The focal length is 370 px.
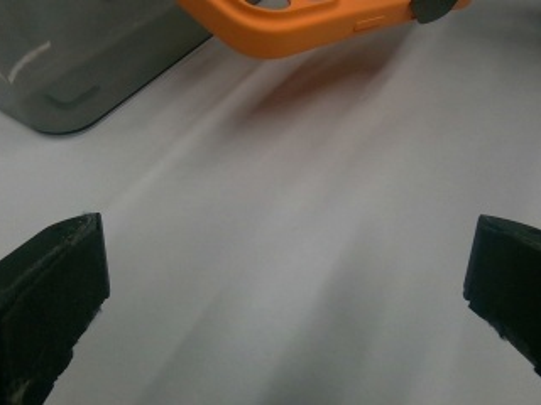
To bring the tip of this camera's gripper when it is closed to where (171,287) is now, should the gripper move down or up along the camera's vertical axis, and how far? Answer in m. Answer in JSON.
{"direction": "down", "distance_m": 0.026}

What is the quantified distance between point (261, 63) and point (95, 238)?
0.18 meters

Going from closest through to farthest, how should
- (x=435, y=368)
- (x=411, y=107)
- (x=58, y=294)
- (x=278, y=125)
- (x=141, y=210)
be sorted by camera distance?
1. (x=58, y=294)
2. (x=435, y=368)
3. (x=141, y=210)
4. (x=278, y=125)
5. (x=411, y=107)

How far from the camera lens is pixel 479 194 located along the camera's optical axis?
188 mm

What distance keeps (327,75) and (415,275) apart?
134 mm

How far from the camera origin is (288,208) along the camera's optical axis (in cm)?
16.8

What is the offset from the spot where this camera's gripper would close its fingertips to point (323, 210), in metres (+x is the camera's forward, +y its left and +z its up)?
(0.057, -0.020, 0.004)

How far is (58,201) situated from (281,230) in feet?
0.32

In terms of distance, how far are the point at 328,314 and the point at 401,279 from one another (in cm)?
3.6

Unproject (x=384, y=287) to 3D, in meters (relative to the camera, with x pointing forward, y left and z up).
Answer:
(0.152, -0.046, -0.035)

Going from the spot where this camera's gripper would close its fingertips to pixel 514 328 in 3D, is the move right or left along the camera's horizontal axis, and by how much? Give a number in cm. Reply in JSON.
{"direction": "right", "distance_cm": 4.4}

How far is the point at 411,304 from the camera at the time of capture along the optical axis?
0.15m

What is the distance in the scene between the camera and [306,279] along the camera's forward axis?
5.90 inches

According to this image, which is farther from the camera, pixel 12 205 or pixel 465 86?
pixel 465 86

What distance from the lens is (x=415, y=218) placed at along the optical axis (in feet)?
0.57

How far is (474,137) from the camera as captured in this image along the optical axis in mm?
212

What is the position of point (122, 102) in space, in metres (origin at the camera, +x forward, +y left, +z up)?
(0.193, 0.080, 0.054)

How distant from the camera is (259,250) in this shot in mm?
154

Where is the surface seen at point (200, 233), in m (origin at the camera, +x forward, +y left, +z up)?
(0.155, 0.030, -0.013)

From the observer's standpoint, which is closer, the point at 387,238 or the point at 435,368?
the point at 435,368

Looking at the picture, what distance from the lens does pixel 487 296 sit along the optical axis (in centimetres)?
7.7

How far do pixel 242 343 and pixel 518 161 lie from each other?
178 millimetres

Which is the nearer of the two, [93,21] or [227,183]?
[227,183]

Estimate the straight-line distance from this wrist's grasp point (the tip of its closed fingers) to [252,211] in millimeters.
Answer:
53

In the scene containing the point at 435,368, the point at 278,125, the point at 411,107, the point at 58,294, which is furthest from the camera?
the point at 411,107

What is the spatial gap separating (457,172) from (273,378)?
5.51 inches

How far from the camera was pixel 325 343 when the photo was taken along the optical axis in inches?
5.37
